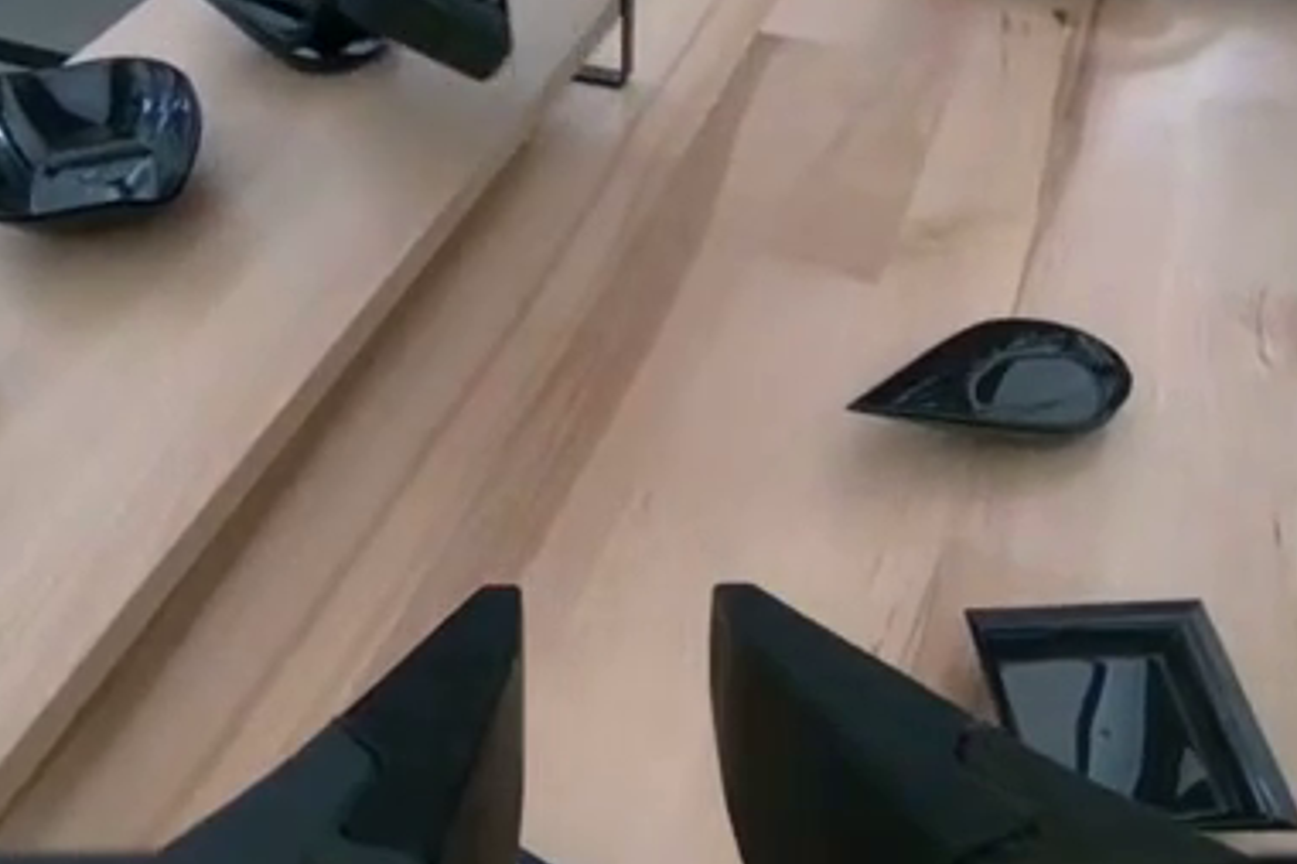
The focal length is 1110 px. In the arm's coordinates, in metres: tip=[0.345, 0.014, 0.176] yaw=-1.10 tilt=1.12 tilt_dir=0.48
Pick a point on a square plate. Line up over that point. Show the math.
Square plate: at (1117, 694)
Spot straight below the gripper: below the picture
Gap right in the picture ≈ 0.138 m
Gap up in the picture ≈ 0.091 m
Picture right, in the arm's axes = (cos(yaw), sin(yaw)) = (cos(-1.10), sin(-1.10)) = (0.454, -0.891)
Picture up, in the arm's axes = (-sin(yaw), cos(yaw)) = (0.891, 0.454)
Move = gap right × picture right + gap up × picture up = 0.138 × (0.454, -0.891) + 0.091 × (0.891, 0.454) = (0.144, -0.082) m
New position = tip + move = (0.345, 0.014) + (0.144, -0.082) = (0.489, -0.068) m
Length of the move = √(0.144² + (-0.082)²) = 0.166 m
Lined up already (within 0.02 m)? 0.166 ≥ 0.02, so no
